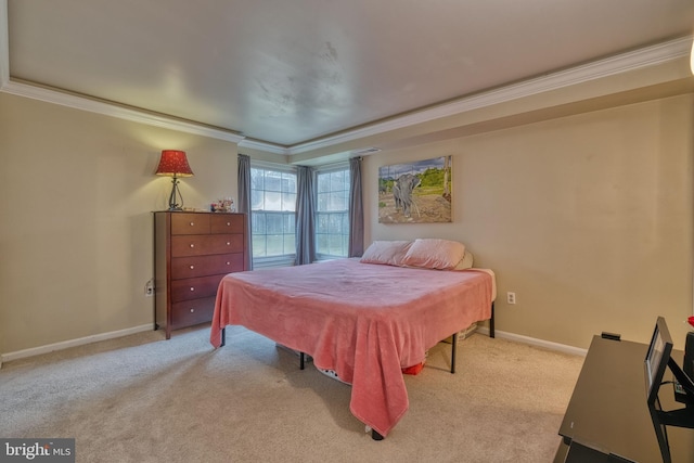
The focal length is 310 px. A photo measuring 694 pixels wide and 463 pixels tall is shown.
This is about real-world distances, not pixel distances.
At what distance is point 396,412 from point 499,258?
215cm

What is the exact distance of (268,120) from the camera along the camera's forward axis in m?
3.59

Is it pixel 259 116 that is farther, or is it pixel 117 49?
pixel 259 116

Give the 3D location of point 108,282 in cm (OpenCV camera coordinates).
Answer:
(-238, 51, 314)

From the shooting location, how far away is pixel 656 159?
7.81ft

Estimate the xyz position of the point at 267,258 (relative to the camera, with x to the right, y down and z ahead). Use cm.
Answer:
(-120, 41, 471)

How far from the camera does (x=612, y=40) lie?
200 centimetres

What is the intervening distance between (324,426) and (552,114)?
9.75ft

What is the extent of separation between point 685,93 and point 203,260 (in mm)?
4357

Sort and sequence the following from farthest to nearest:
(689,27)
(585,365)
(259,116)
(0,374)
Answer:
(259,116) → (0,374) → (689,27) → (585,365)

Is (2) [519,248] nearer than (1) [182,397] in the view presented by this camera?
No

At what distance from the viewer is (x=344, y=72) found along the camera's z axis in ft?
7.91

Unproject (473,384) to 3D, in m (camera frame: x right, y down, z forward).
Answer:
(0.90, 1.09, 2.24)

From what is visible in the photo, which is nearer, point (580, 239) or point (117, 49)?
point (117, 49)

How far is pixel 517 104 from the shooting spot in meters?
2.66

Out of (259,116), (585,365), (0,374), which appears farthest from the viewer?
(259,116)

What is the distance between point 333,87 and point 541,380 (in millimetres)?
2811

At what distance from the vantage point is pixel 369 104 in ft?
10.1

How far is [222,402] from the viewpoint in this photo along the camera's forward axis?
2.01 meters

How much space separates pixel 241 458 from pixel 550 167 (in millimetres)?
3199

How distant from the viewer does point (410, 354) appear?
1.78 meters

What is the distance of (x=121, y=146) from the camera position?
3197 mm

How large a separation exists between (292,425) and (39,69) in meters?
3.17
